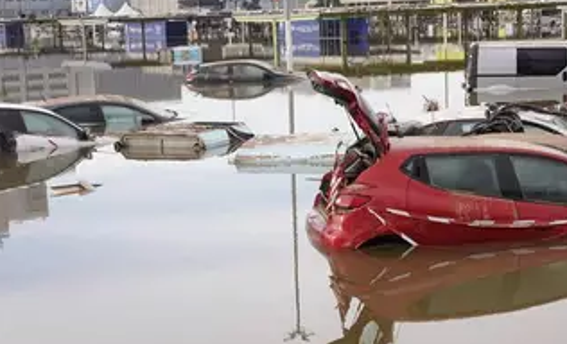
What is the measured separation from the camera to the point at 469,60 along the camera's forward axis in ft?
90.6

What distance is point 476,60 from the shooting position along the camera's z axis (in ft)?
89.2

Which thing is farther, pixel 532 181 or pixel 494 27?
pixel 494 27

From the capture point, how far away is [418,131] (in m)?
15.1

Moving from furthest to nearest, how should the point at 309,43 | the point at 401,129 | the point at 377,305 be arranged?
the point at 309,43
the point at 401,129
the point at 377,305

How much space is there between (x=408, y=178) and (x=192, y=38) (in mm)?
69390

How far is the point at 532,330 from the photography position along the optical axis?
8.35m

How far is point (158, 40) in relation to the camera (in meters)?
72.5

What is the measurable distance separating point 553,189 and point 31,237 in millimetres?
6298

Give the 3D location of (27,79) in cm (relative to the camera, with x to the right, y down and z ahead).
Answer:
(-1115, -404, 4616)

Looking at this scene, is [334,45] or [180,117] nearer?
[180,117]

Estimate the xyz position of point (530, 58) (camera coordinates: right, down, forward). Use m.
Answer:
(6.50, -3.01, 26.88)

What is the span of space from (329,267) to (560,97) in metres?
17.1

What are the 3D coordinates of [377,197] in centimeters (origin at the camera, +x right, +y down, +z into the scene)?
(97, 27, 1062)

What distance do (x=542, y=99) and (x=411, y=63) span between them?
63.7 ft

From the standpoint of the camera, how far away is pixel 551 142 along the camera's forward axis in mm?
14633

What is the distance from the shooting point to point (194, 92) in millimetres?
34624

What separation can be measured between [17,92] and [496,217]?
3081 cm

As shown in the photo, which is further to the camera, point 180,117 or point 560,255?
point 180,117

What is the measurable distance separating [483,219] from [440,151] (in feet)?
2.76

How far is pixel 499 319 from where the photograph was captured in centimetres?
869

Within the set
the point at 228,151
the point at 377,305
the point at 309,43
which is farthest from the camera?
the point at 309,43

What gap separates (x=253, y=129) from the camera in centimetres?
2300
